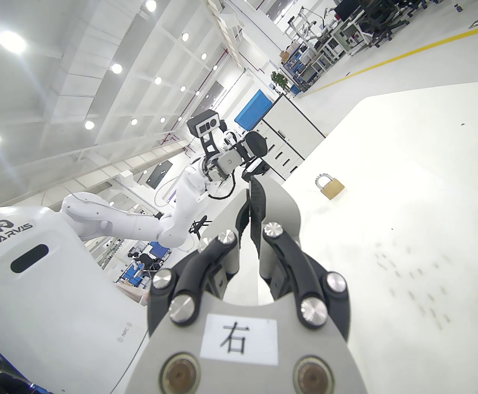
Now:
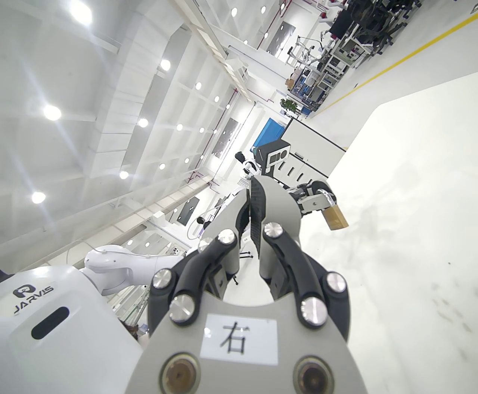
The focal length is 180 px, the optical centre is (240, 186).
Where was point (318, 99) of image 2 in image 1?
[309, 80]
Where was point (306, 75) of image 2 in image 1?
[302, 51]
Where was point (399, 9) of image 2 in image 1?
[406, 5]
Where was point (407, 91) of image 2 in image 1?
[391, 89]
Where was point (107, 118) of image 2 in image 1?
[76, 56]
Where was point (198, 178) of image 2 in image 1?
[173, 141]
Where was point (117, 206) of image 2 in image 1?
[80, 159]
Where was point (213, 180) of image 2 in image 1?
[190, 146]
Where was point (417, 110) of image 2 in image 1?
[398, 106]
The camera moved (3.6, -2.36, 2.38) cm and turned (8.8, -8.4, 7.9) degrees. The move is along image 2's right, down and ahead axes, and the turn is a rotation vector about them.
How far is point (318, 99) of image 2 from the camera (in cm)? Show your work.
Match in image 1: (309, 80)
Lens distortion: small
Without the rotation = (309, 80) rotated by (-8.8, 8.4, -7.9) degrees = (321, 99)
Parallax in x = 321 − 318 = 3 px, too small to triangulate
Depth ≈ 553.1 cm
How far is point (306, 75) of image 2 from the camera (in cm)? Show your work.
Match in image 1: (302, 51)
Lens distortion: small
Without the rotation = (302, 51) rotated by (-8.8, 8.4, -7.9) degrees = (308, 76)
Parallax in x = 308 − 306 = 2 px, too small to triangulate
Depth ≈ 537.1 cm
